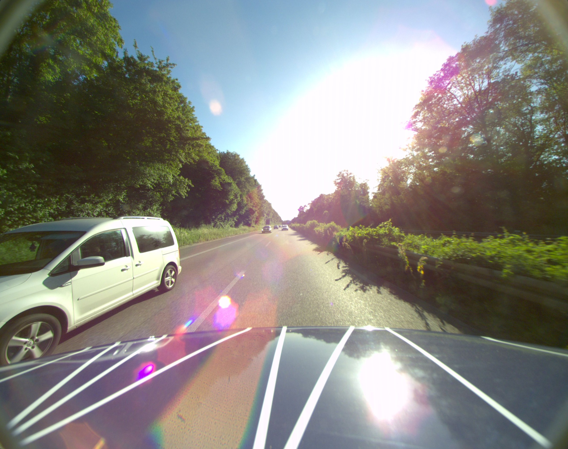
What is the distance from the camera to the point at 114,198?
13842mm

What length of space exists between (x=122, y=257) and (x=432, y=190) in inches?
1160

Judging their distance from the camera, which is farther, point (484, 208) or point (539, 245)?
point (484, 208)

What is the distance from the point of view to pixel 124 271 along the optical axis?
141 inches

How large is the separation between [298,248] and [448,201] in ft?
74.0

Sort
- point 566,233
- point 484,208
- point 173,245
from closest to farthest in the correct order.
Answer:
1. point 173,245
2. point 566,233
3. point 484,208

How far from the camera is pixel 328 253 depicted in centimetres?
1111

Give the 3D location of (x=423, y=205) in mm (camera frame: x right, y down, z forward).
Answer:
(19042, -2945, 27360)

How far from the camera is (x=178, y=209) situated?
22761mm

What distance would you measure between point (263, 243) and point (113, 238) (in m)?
14.3

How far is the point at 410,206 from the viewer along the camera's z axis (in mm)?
28603

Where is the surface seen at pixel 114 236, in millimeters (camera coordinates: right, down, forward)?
(-3067, 172, 3575)

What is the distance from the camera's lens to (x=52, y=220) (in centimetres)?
1048

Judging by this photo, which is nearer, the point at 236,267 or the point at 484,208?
the point at 236,267

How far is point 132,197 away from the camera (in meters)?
15.7

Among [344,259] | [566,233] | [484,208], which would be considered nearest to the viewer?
[344,259]

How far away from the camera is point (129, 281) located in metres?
3.66

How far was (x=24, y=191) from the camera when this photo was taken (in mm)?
8964

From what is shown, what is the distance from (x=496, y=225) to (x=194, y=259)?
2543cm

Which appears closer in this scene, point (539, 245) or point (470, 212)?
point (539, 245)

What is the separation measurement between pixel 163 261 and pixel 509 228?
2556 centimetres

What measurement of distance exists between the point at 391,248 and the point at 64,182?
16.3 meters

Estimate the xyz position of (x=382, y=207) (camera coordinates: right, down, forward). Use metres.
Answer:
(21.18, -4.11, 43.18)
